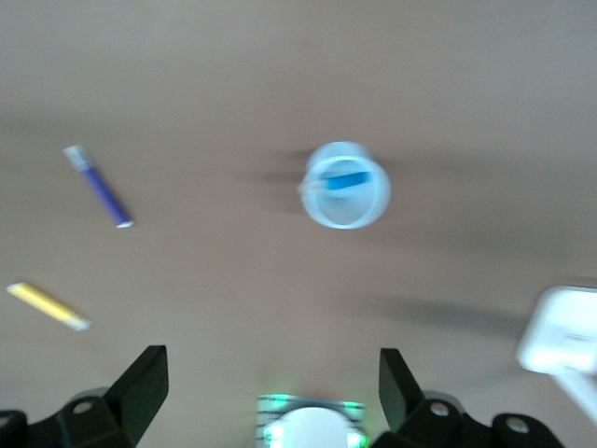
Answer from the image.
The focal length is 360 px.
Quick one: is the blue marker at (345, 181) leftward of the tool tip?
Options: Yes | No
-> No
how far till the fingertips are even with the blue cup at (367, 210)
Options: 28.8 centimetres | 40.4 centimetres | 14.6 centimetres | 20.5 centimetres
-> 28.8 centimetres
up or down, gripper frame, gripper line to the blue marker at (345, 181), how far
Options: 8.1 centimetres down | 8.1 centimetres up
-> 8.1 centimetres up
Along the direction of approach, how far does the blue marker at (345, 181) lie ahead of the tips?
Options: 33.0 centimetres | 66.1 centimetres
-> 33.0 centimetres
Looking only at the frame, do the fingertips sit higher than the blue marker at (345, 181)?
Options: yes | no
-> no
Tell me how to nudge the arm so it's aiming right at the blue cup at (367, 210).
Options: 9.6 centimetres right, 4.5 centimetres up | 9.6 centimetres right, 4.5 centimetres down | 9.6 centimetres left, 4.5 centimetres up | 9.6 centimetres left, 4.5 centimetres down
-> 9.6 centimetres right, 4.5 centimetres up
